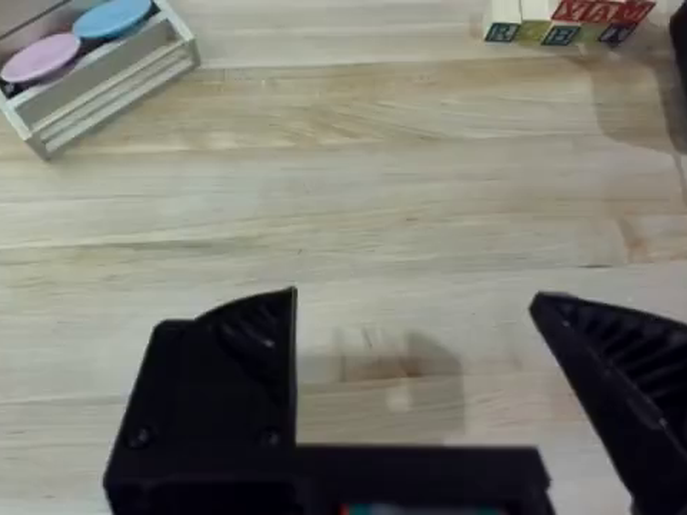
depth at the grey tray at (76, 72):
47.7 centimetres.
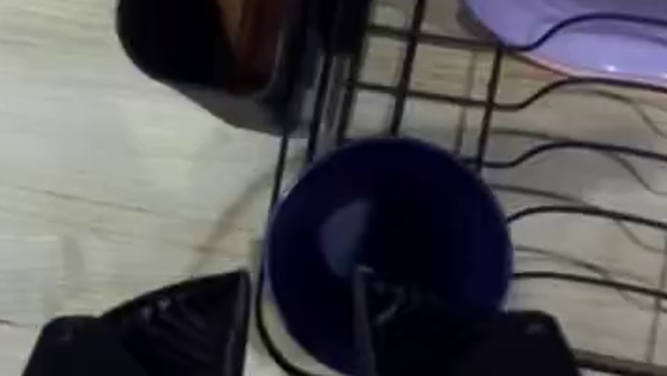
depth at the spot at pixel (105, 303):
33.0 centimetres.
